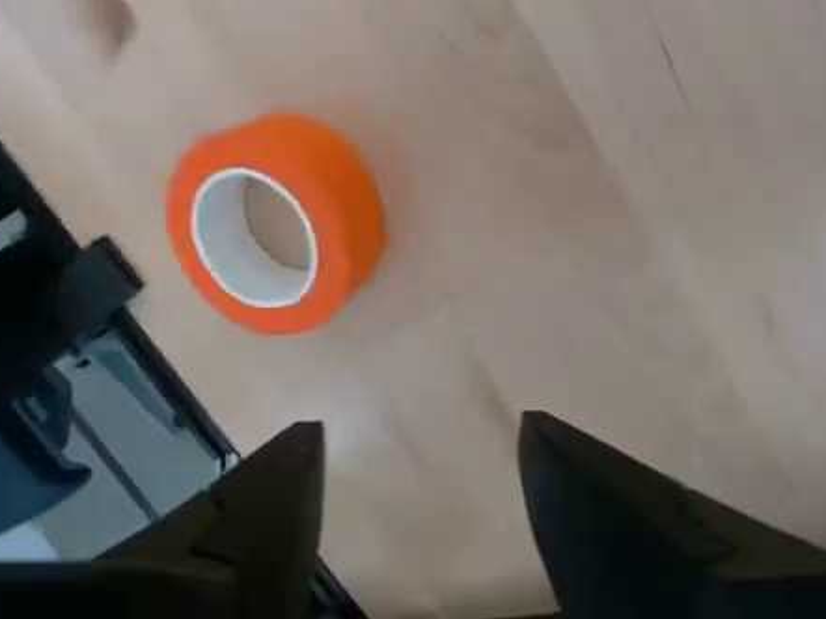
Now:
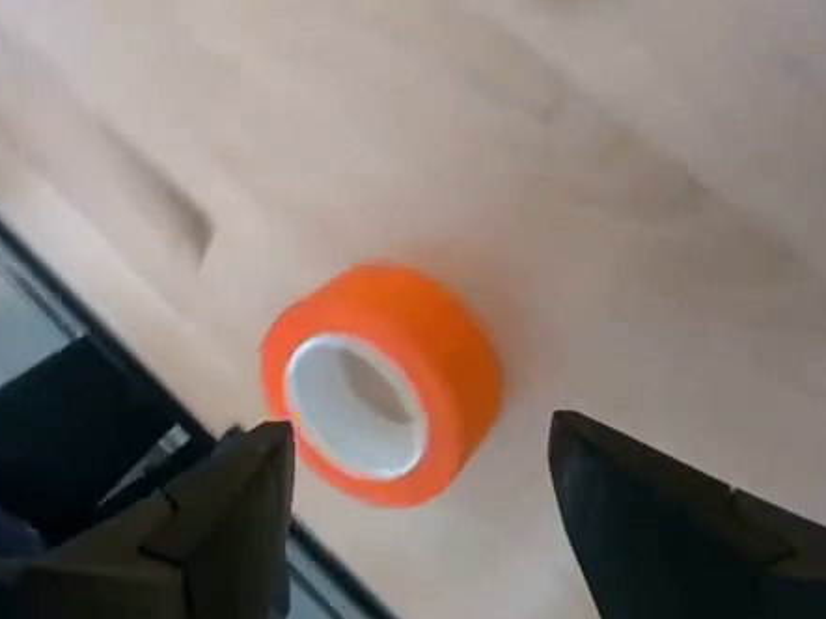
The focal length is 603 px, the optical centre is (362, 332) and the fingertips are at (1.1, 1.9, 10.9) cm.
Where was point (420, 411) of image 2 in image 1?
[314, 251]
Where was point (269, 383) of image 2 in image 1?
[173, 206]
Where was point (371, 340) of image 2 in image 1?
[288, 183]
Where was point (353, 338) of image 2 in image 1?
[268, 179]
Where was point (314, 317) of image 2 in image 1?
[233, 152]
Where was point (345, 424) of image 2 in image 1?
[235, 252]
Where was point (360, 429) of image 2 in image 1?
[246, 258]
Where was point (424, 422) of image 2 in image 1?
[315, 261]
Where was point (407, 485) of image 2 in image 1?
[288, 315]
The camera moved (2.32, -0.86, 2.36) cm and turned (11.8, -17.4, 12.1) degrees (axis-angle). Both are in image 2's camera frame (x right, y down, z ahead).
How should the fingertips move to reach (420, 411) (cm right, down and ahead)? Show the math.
Same point in image 1: (314, 251)
Lens distortion: small
Corrected for the turn = (314, 251) rotated by (-11.8, 17.4, -12.1) degrees = (496, 368)
Parallax in x = 496 − 420 = 76 px
Pixels from centre = 496 − 362 = 134 px
Depth = (focal length × move right − pixels from centre × move ahead) / parallax = (603 × 2.32 − 134 × 2.36) / 76 = (1398.96 − 316.24) / 76 = 1082.72 / 76 = 14.2 cm
Right of the camera = (x − centre x) × depth / focal length = (420 − 362) × 14.2 / 603 = 1.4 cm
Down from the camera = (y − centre y) × depth / focal length = (411 − 332) × 14.2 / 603 = 1.9 cm
Offset = (right, down, depth) − fingertips = (1.4, 1.9, 14.2) − (1.1, 1.9, 10.9) = (0.3, 0.0, 3.3) cm
Would closing now pinch that exact spot? no
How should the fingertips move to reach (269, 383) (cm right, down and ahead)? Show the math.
Same point in image 1: (173, 206)
Lens distortion: small
Corrected for the turn = (173, 206) rotated by (-11.8, 17.4, -12.1) degrees = (355, 356)
Parallax in x = 355 − 269 = 86 px
Pixels from centre = 355 − 362 = -7 px
Depth = (focal length × move right − pixels from centre × move ahead) / parallax = (603 × 2.32 − (-7) × 2.36) / 86 = (1398.96 − (-16.52)) / 86 = 1415.48 / 86 = 16.5 cm
Right of the camera = (x − centre x) × depth / focal length = (269 − 362) × 16.5 / 603 = -2.5 cm
Down from the camera = (y − centre y) × depth / focal length = (383 − 332) × 16.5 / 603 = 1.4 cm
Offset = (right, down, depth) − fingertips = (-2.5, 1.4, 16.5) − (1.1, 1.9, 10.9) = (-3.6, -0.5, 5.6) cm
Would closing now pinch that exact spot? no
